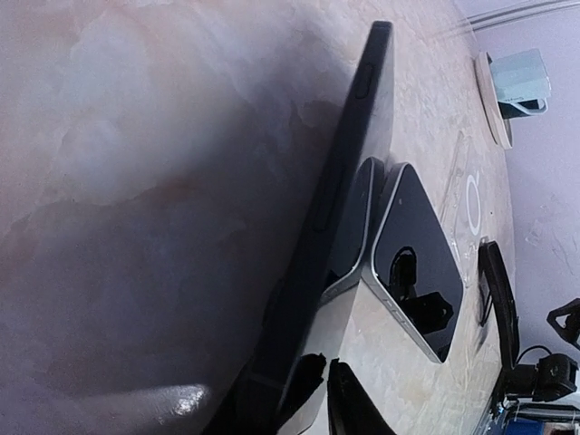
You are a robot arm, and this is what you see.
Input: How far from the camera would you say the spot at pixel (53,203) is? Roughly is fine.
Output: 6 cm
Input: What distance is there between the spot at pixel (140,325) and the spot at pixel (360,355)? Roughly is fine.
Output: 10 cm
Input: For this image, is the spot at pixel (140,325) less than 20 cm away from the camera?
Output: yes
